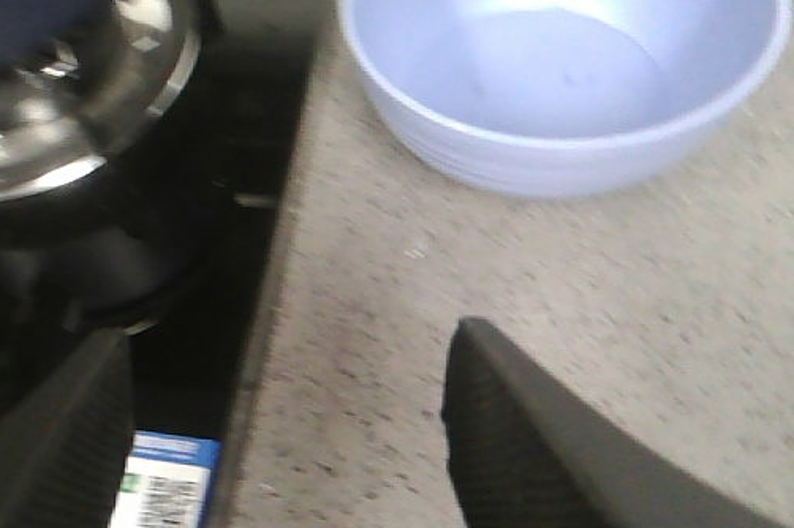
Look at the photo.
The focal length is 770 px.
1. Which gripper-frame move puts the fingers right at the light blue bowl at 557,26 in mm?
Should be 119 mm right, 9 mm up and 244 mm forward.
